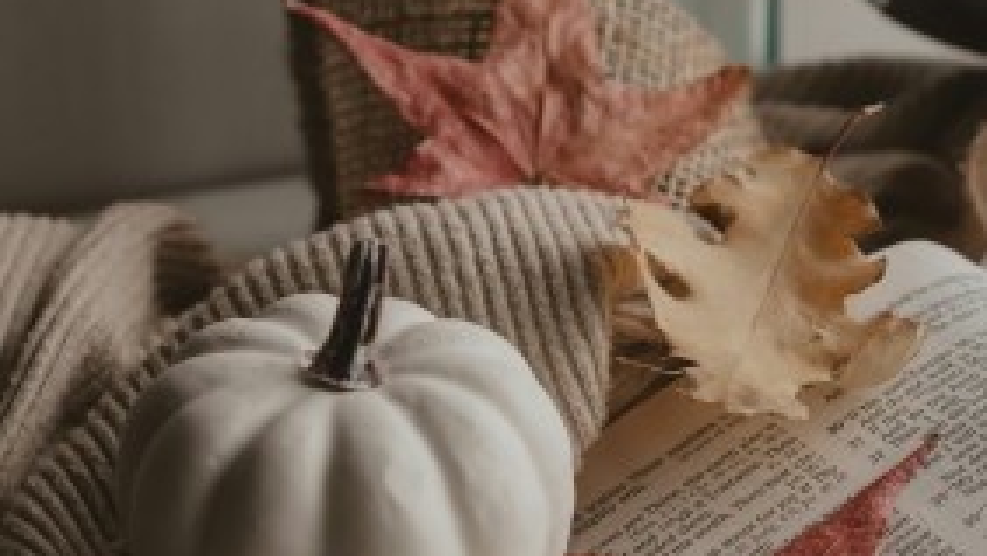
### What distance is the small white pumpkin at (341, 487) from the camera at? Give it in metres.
It's roughly 0.685 metres from the lens.

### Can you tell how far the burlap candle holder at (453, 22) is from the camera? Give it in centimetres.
Somewhere near 84.3 centimetres.

